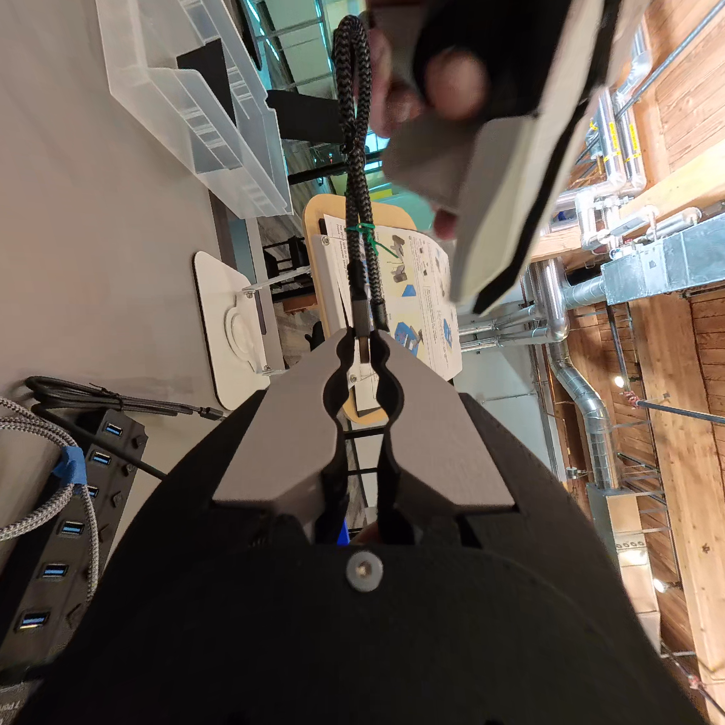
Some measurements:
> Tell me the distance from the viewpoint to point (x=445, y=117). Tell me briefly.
The z-distance from the camera to point (x=445, y=117) is 4.1 in.
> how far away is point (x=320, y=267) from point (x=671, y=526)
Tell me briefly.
Measured in 3D, the distance from point (x=671, y=526) to point (x=320, y=267) is 163.9 in.
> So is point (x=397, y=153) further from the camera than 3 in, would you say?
yep
